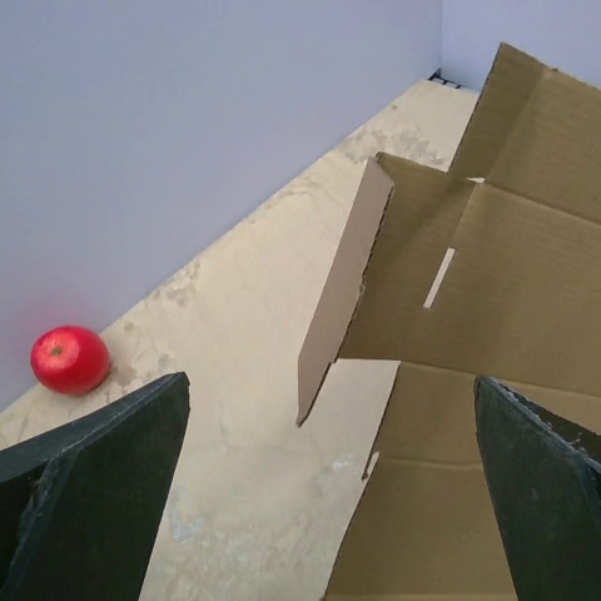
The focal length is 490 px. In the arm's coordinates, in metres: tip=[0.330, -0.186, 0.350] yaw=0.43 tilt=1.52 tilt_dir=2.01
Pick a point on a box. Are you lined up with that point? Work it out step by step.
Box: pixel (544, 276)
Spot straight below the gripper: (378, 513)
Offset right in the picture ≈ 0.090 m
Offset up in the picture ≈ 0.079 m
Picture right, in the arm's axes = (cos(yaw), sin(yaw)) = (cos(0.43), sin(0.43)) = (0.909, 0.417)
Picture up, in the arm's axes = (-sin(yaw), cos(yaw)) = (-0.417, 0.909)
Move = offset right × picture right + offset up × picture up = 0.090 × (0.909, 0.417) + 0.079 × (-0.417, 0.909) = (0.049, 0.109) m
New position = tip + move = (0.330, -0.186) + (0.049, 0.109) = (0.379, -0.077) m
Distance to move = √(0.049² + 0.109²) = 0.120 m
Lined up (within 0.02 m)? 0.120 ≥ 0.02, so no
